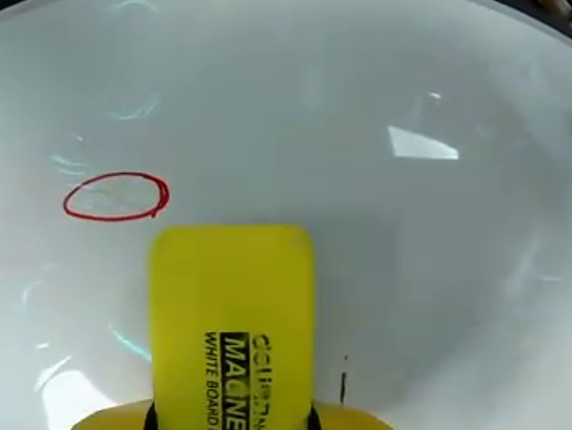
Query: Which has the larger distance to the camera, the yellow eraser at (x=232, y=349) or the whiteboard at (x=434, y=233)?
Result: whiteboard
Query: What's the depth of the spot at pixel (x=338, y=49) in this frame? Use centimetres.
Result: 15.7
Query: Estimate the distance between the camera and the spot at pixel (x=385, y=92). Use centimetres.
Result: 15.3
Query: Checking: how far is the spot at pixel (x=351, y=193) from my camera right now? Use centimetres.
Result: 13.7
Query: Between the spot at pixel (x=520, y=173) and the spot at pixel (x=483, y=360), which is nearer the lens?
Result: spot at pixel (x=483, y=360)
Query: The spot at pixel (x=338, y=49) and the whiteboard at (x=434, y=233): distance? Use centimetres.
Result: 9.8
